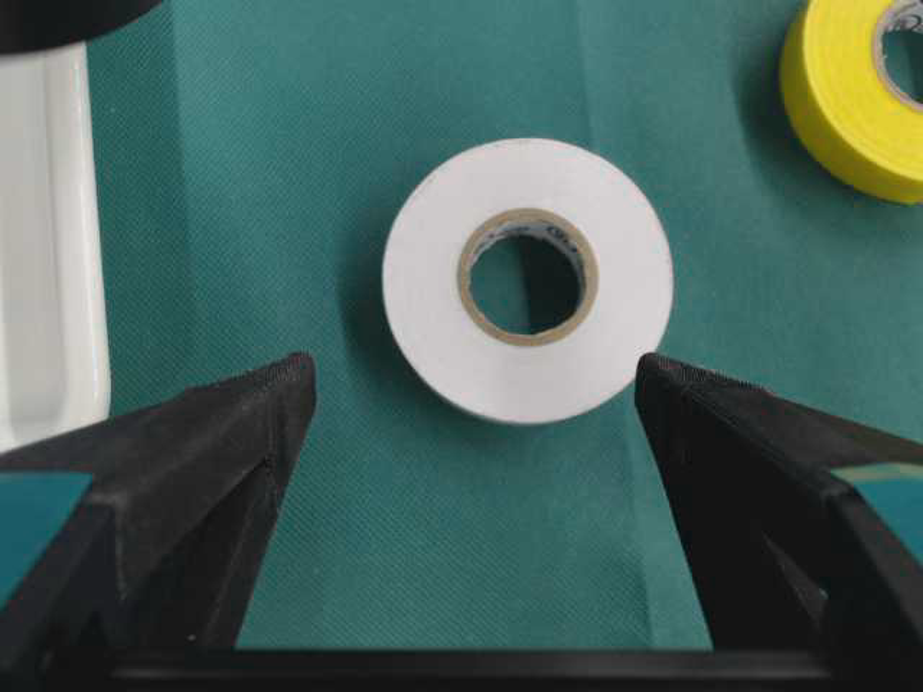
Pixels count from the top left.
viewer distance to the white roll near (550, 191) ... 24.1 cm
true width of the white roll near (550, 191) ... 7.5 cm
